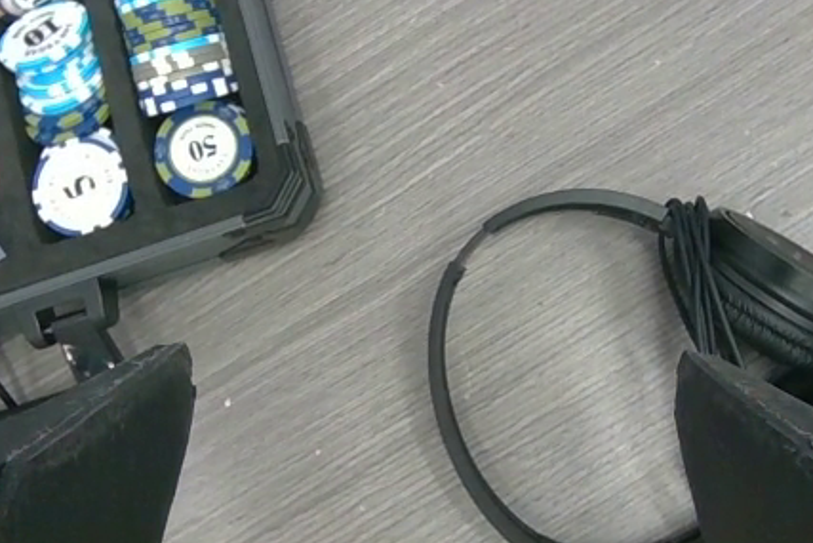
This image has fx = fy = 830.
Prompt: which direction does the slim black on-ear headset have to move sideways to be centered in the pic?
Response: Left.

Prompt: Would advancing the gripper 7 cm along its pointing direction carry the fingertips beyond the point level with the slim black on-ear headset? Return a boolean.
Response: False

